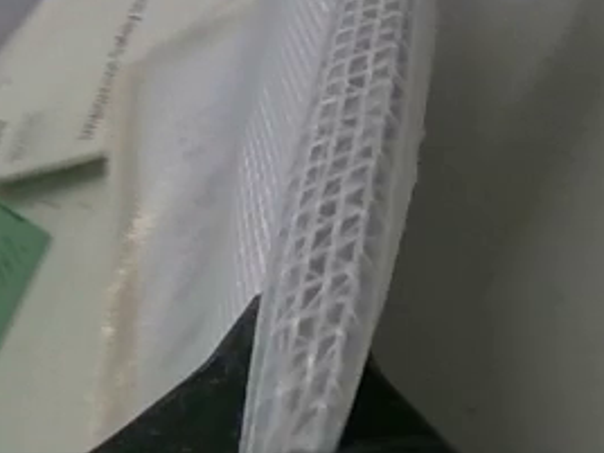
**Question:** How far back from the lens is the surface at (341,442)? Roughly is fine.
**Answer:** 8cm

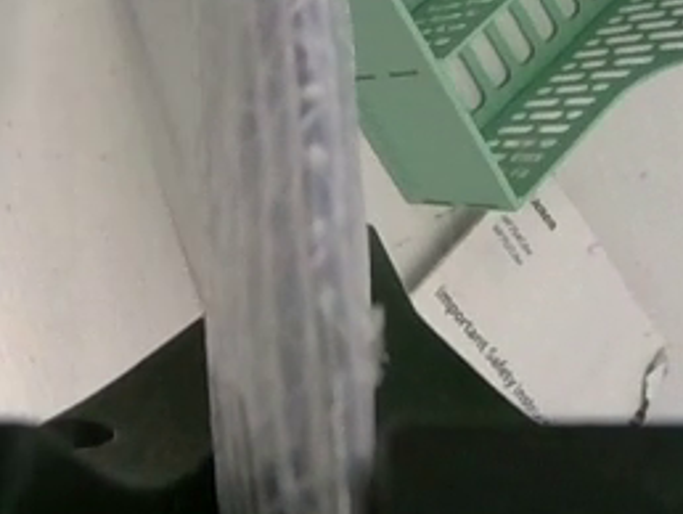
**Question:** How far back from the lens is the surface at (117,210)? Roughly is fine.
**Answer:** 48cm

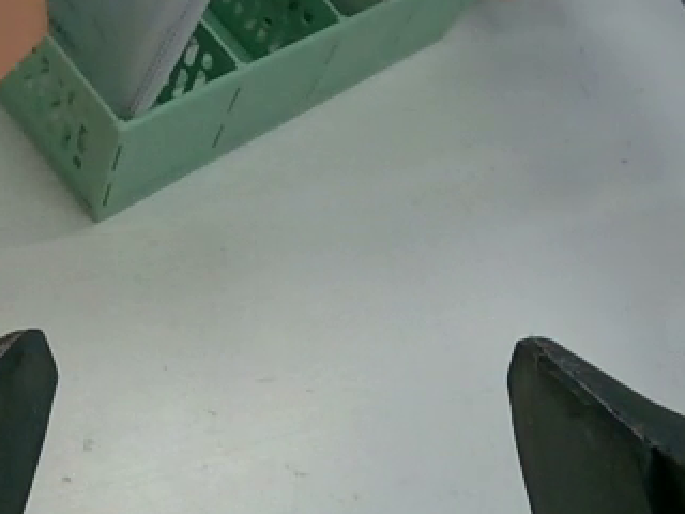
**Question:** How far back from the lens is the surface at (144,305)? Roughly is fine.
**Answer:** 46cm

